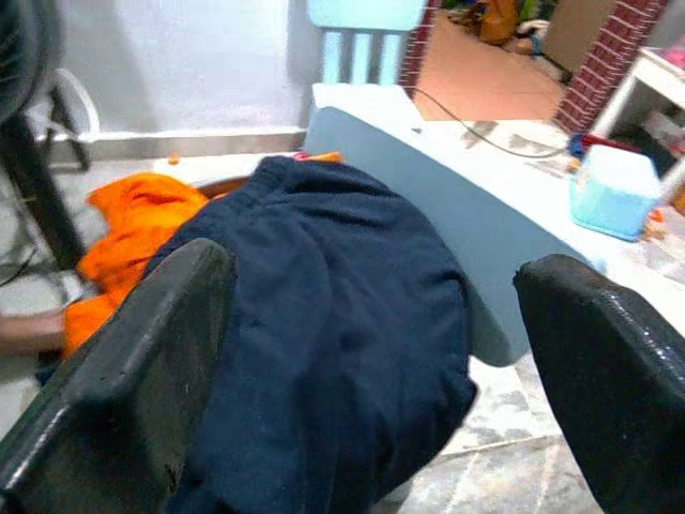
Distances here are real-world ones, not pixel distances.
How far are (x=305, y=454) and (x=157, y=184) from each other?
0.298m

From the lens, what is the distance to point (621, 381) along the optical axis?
2.64 inches

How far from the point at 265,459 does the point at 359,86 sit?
4.228ft

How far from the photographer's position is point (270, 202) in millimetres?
438

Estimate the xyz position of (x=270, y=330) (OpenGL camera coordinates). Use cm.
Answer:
(-5.1, -5.4, -29.9)

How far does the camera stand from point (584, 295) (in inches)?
2.96

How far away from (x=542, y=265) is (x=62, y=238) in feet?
2.881

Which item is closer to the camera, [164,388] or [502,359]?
[164,388]

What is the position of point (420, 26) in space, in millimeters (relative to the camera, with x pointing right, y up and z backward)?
(239, 707, -1331)

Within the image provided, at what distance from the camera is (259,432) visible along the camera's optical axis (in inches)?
10.01

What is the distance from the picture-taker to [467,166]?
18.36 inches

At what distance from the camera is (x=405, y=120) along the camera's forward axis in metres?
1.239

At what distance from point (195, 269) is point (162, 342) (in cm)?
2.0

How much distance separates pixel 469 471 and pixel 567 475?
0.700 ft

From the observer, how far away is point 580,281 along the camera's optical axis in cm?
7.9

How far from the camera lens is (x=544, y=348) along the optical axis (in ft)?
0.295

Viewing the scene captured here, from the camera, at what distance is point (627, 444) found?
0.067 m

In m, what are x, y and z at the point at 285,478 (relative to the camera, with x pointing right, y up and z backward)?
(-0.034, -0.130, -0.246)

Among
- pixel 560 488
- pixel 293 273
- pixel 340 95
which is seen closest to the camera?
pixel 293 273

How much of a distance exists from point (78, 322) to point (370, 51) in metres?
1.240

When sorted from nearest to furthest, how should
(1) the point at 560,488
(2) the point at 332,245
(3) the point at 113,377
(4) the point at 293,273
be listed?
(3) the point at 113,377 → (4) the point at 293,273 → (2) the point at 332,245 → (1) the point at 560,488

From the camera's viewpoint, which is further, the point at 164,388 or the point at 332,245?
the point at 332,245

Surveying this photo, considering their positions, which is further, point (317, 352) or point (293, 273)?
point (293, 273)
